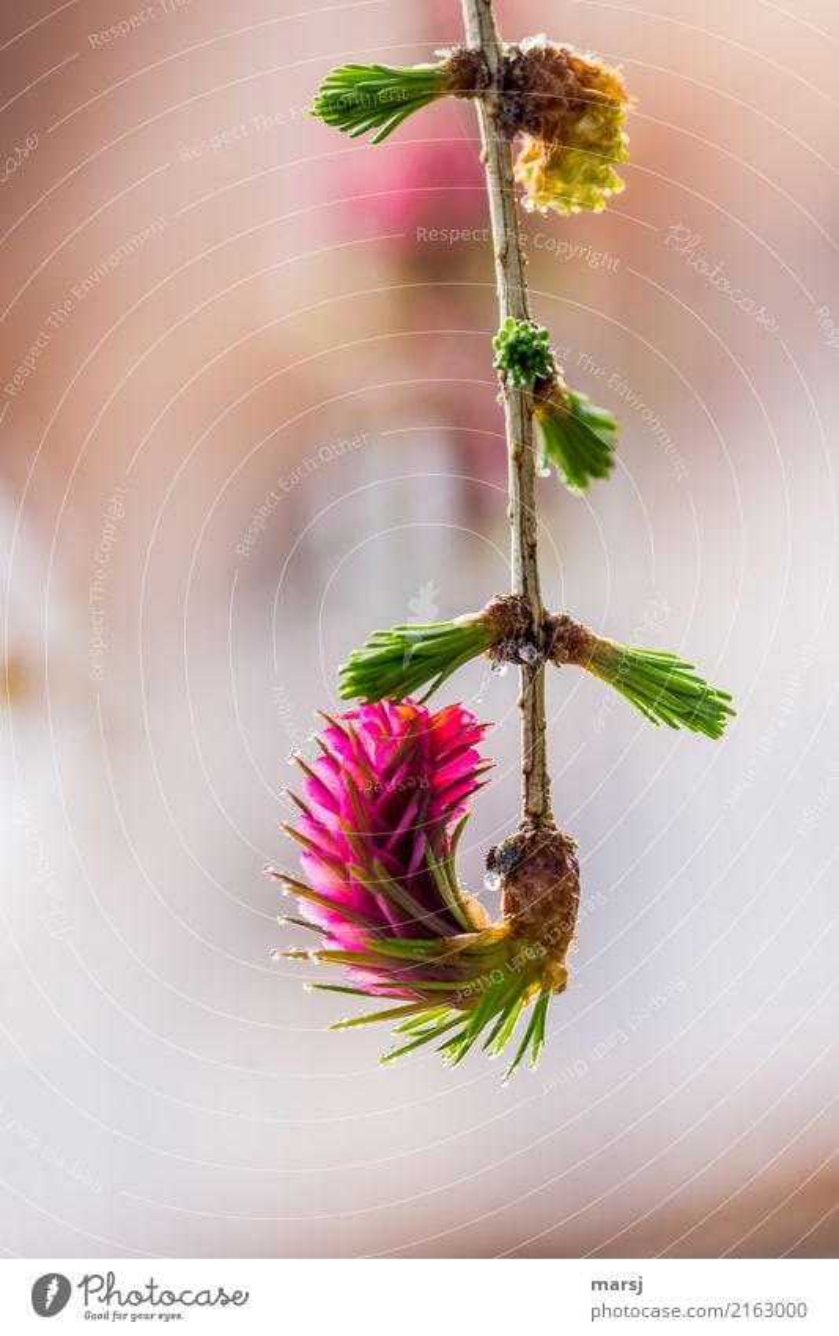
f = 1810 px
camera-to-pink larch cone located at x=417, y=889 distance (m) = 0.120
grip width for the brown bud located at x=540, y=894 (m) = 0.005
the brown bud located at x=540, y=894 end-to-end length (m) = 0.011
